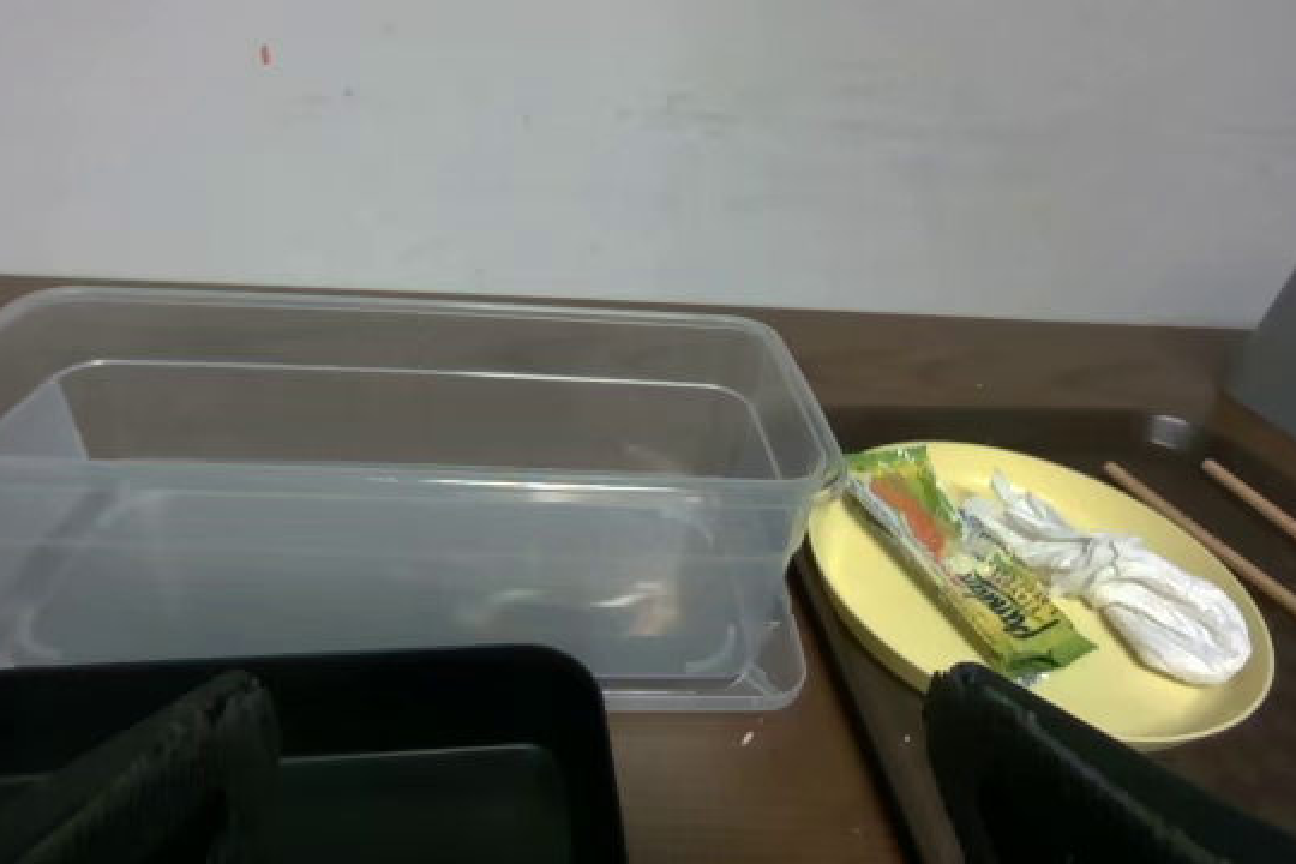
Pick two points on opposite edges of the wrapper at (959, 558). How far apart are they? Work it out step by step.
Actual size ~ 13.0 cm
Edges: (866, 451), (1055, 668)
Size in pixels = sqrt((1055 - 866)**2 + (668 - 451)**2) = 288 px
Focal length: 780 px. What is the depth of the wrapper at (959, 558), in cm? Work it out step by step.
Distance = focal length * actual size / size in pixels = 780 * 13.0 / 288 = 35.2 cm
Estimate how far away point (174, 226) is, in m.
0.58
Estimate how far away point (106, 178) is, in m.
0.56
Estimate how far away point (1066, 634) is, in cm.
31.8
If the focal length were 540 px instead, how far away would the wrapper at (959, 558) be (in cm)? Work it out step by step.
Distance = focal length * actual size / size in pixels = 540 * 13.0 / 288 = 24.4 cm
